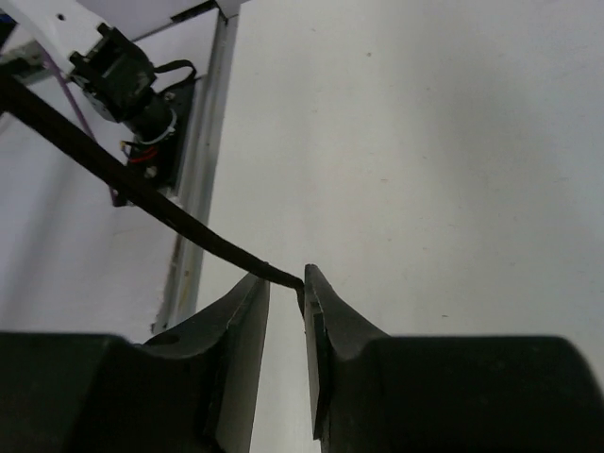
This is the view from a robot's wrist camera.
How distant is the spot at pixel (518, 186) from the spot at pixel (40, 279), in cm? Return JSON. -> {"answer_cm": 57.8}
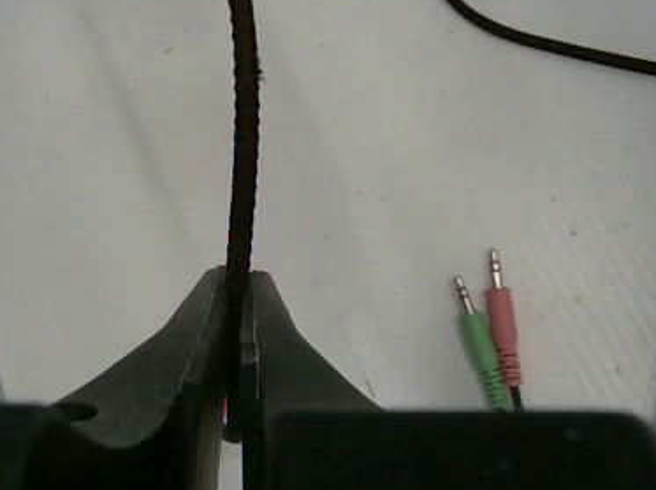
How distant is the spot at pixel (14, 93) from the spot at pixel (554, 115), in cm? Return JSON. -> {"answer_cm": 24.7}
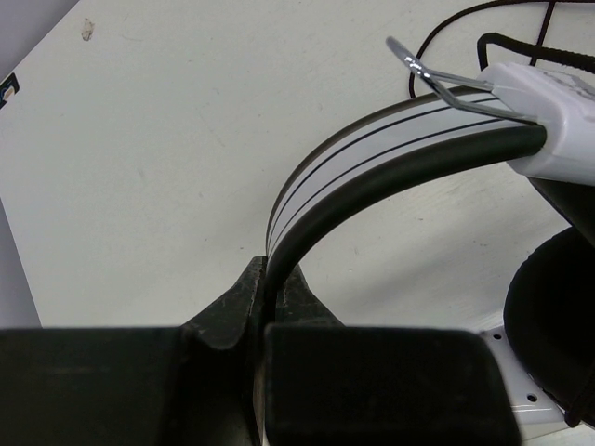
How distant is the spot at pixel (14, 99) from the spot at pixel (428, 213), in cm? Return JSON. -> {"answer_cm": 62.4}
